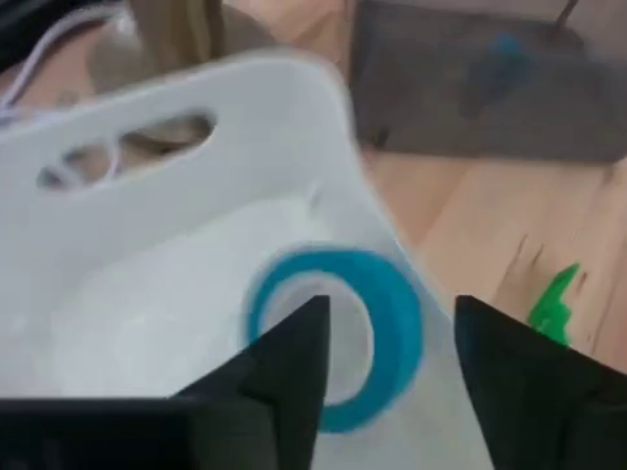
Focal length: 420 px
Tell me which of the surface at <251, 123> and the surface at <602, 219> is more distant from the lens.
As for the surface at <251, 123> and the surface at <602, 219>, the farther away is the surface at <602, 219>.
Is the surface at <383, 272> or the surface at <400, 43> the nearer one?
Of the surface at <383, 272> and the surface at <400, 43>, the one in front from the camera's view is the surface at <383, 272>.
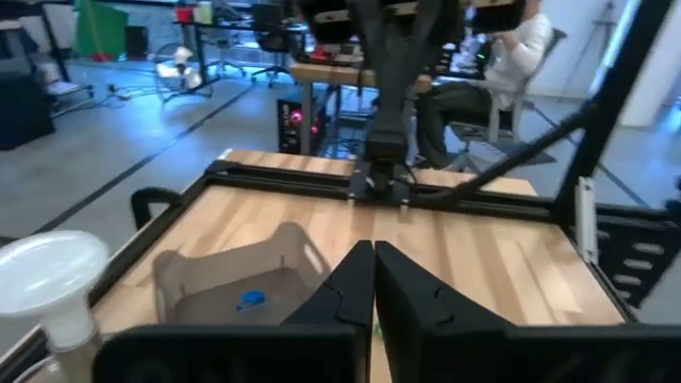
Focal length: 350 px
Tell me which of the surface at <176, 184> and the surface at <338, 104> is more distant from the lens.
As for the surface at <176, 184> and the surface at <338, 104>, the farther away is the surface at <338, 104>.
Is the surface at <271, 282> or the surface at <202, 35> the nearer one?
Of the surface at <271, 282> and the surface at <202, 35>, the one in front from the camera's view is the surface at <271, 282>.
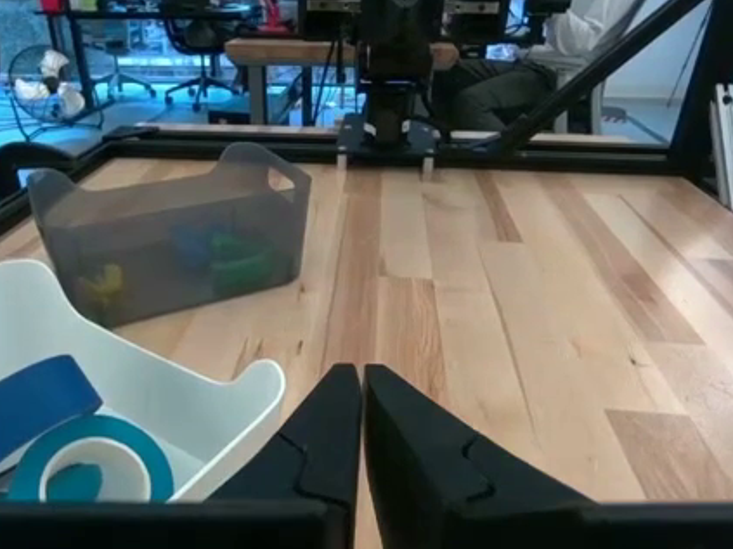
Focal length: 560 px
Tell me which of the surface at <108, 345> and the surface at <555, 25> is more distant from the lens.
As for the surface at <108, 345> and the surface at <555, 25>, the farther away is the surface at <555, 25>.
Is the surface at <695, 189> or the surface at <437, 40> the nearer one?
Of the surface at <695, 189> and the surface at <437, 40>, the one in front from the camera's view is the surface at <437, 40>.
